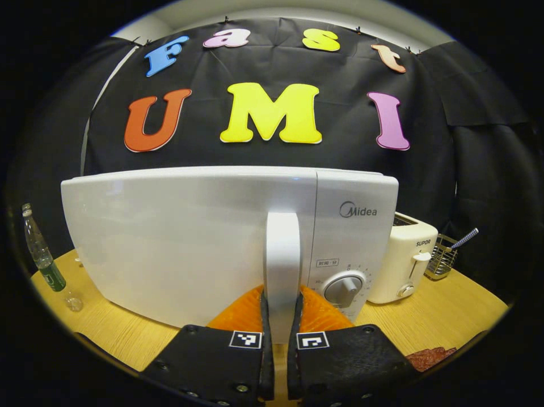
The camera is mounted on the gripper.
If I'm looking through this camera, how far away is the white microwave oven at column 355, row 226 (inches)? Roughly 4.8in.
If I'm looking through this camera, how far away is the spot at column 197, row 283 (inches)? Roughly 5.2in.
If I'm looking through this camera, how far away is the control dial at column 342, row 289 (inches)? Roughly 5.0in.
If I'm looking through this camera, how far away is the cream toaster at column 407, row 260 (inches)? Roughly 7.9in.
